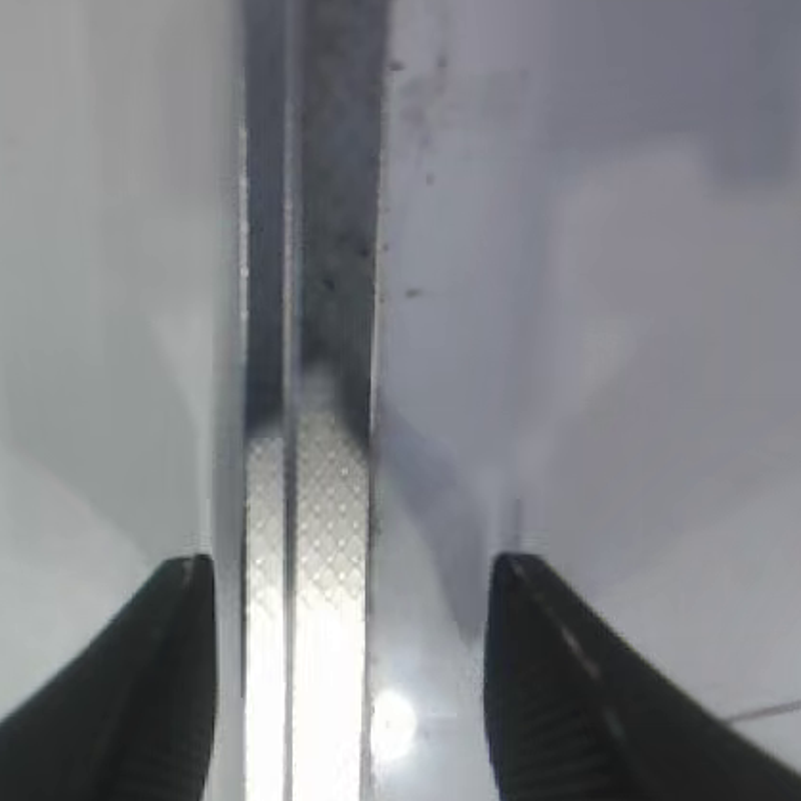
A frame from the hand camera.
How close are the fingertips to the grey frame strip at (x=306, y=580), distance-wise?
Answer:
0.3 in
